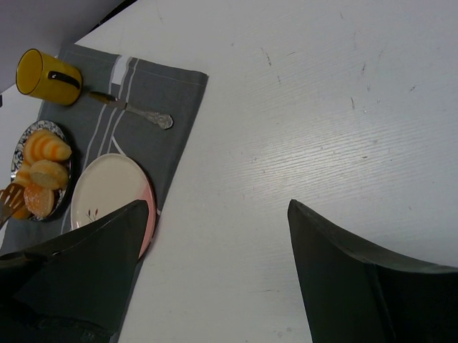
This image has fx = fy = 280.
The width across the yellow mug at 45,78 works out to 8.3 centimeters.
